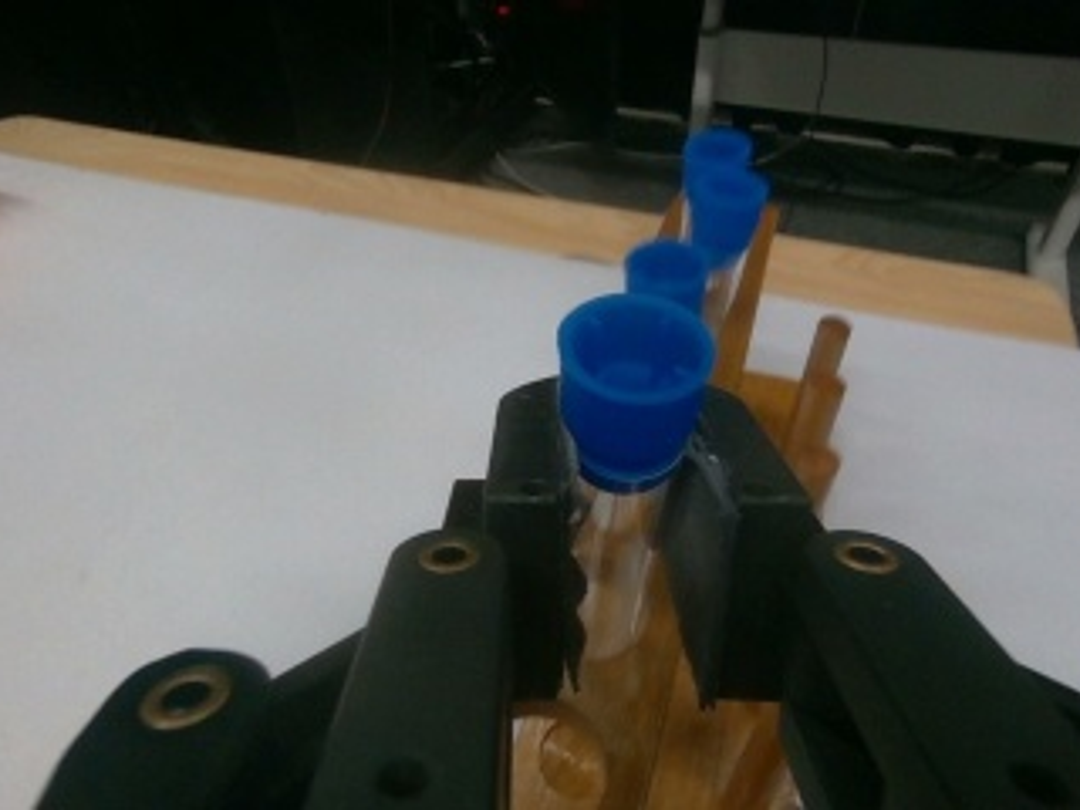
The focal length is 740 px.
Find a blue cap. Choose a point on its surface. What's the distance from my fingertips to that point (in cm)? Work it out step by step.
Where the fingertips would meet: pixel (599, 447), depth: about 11.2 cm
Blue cap: pixel (636, 345), depth: about 7.8 cm
Forward = object depth - fingertip depth = 7.8 - 11.2 = -3.4 cm
Right of the fingertips: about 0.1 cm
Down from the fingertips: about -1.3 cm
Total distance = sqrt(forward^2 + right^2 + down^2) = sqrt((-3.4)^2 + 0.1^2 + (-1.3)^2) = 3.6 cm
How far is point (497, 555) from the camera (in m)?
0.07
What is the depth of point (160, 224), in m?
0.43
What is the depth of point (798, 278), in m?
0.40
